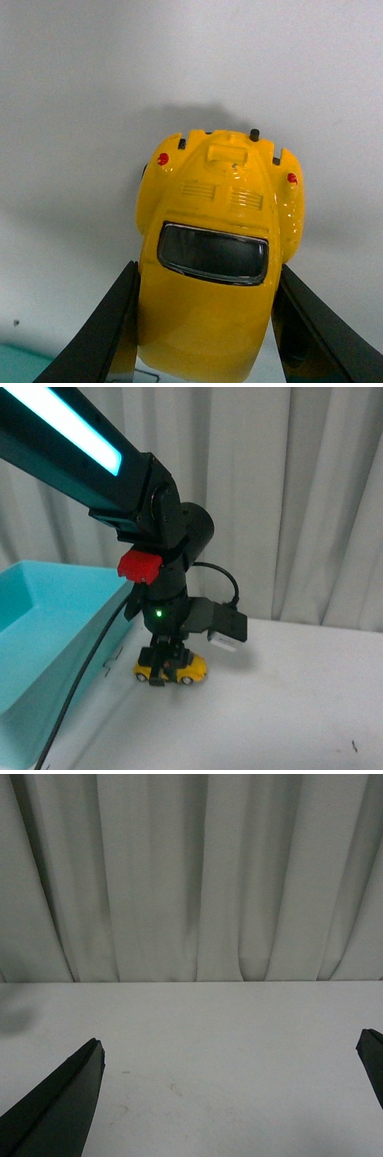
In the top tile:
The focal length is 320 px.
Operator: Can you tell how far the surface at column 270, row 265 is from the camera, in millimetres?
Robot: Around 76 millimetres.
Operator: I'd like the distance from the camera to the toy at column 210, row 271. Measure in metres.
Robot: I'd estimate 0.074 metres.
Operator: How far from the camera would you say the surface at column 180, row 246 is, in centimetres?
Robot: 7.5 centimetres or so.
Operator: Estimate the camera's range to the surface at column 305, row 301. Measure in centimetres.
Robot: Estimated at 7.9 centimetres.
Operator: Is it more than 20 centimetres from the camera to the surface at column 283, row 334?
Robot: No
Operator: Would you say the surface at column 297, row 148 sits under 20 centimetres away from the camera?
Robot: Yes
